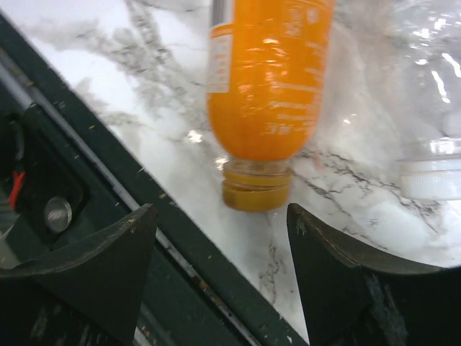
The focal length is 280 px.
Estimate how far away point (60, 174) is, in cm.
24.6
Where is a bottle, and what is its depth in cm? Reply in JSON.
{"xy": [269, 45], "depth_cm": 12.4}
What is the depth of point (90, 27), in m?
0.236
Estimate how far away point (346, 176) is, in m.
0.172
